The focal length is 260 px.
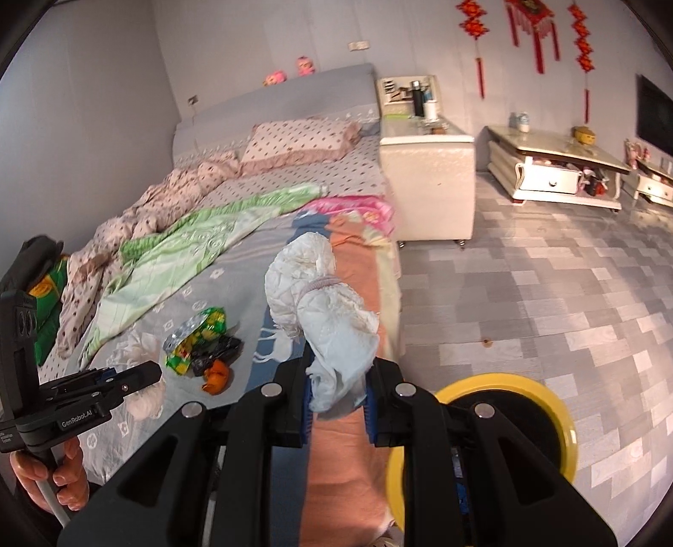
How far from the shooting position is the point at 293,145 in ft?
4.940

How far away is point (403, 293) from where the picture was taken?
116.8cm

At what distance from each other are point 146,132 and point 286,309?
268.2 centimetres

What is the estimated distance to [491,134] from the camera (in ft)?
5.754

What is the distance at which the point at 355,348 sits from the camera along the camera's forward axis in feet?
0.303

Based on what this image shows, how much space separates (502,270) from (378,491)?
3.978ft

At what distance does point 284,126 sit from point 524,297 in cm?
179.6

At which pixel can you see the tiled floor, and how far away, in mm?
(550,295), 936 mm

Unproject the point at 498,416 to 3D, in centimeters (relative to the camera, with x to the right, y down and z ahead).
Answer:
(5.0, 4.4, 6.1)

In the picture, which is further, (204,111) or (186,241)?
(204,111)

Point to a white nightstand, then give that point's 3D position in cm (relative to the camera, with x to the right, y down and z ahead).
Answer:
(427, 184), at (42.6, -41.7, 113.2)

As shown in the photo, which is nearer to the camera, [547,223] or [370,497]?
[370,497]

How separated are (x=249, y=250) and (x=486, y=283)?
1041 millimetres

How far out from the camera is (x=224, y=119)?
1838 millimetres

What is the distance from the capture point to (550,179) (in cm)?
131.7

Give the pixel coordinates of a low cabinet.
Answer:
[559, 172]

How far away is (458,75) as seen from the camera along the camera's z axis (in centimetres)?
150.0

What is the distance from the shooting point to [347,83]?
157.3 cm

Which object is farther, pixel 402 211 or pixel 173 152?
pixel 173 152

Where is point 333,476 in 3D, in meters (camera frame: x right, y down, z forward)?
(-0.005, 0.272, 0.275)
